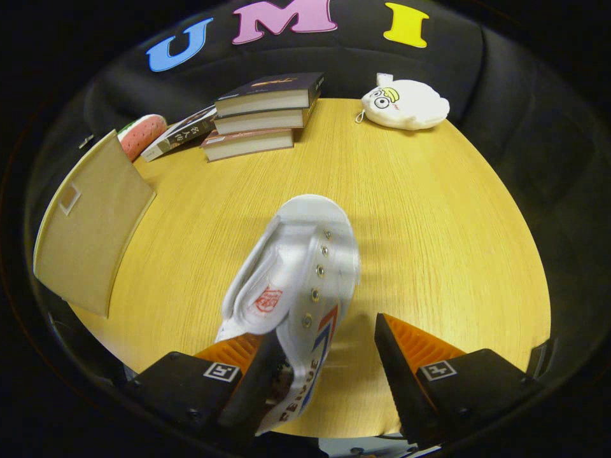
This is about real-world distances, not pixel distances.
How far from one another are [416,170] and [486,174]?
0.153 metres

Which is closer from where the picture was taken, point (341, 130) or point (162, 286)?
point (162, 286)

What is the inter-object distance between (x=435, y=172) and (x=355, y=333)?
0.287 meters

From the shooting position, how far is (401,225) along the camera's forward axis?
22.0cm

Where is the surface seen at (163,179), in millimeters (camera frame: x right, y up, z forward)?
(-307, 123, 360)

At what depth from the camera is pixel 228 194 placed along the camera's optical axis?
291 millimetres

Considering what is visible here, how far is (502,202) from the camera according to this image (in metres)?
0.217

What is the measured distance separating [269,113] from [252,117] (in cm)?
3.0

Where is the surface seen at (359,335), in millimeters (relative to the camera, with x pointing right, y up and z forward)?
(44, -106, 155)

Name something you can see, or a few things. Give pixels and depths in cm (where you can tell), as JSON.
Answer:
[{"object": "tan storage box", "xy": [89, 222]}, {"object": "white plush toy", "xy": [405, 105], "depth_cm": 30.3}, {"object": "strawberry-patterned plush", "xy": [140, 135]}, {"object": "shoe", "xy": [296, 267]}, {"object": "wooden table", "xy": [429, 222], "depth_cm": 21.6}]

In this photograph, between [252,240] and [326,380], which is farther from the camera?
[252,240]

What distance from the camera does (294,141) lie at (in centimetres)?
36.4

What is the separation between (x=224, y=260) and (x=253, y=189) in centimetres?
12.5

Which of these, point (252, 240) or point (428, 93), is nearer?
point (252, 240)

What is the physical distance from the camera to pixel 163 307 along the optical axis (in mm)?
191

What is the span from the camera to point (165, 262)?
0.761 ft

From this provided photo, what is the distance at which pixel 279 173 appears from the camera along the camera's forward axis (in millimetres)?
304

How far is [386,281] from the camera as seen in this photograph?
0.183 m
